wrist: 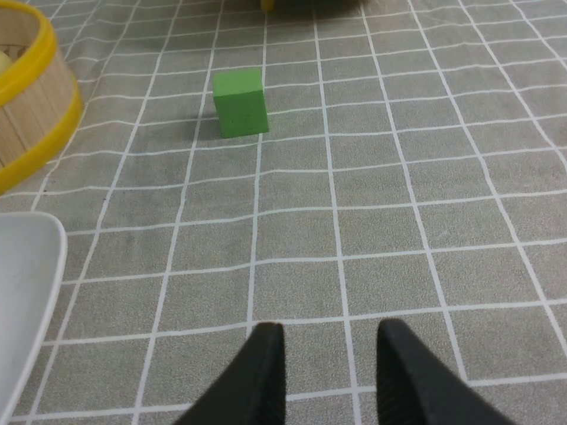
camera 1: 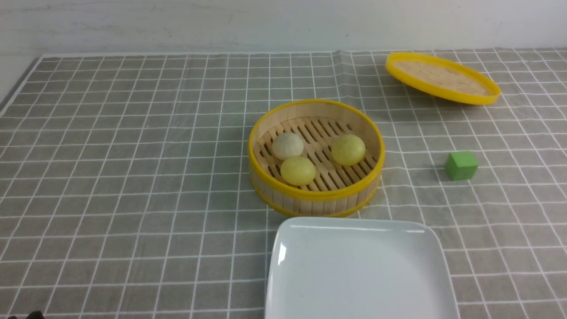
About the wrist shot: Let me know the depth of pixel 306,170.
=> 359 mm
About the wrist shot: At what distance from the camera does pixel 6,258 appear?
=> 311 mm
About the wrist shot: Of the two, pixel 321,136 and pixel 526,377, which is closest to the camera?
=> pixel 526,377
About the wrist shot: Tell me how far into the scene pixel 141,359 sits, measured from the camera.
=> 262 mm
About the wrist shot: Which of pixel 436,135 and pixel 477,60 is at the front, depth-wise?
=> pixel 436,135
